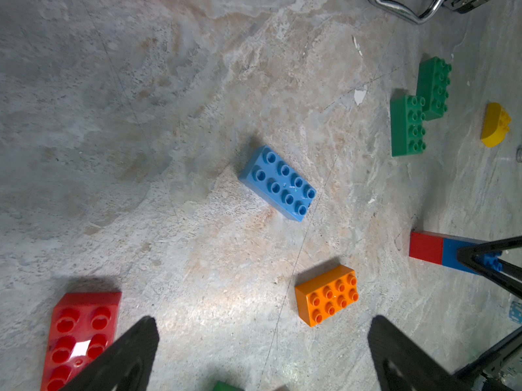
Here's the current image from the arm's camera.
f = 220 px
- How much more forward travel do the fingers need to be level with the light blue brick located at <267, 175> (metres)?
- ~0.104 m
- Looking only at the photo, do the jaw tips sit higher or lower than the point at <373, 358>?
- higher
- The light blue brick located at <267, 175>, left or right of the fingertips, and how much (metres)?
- 0.004 m to the right
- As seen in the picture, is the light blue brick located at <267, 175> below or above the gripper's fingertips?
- above
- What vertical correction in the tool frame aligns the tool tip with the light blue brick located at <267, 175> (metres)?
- 0.024 m up
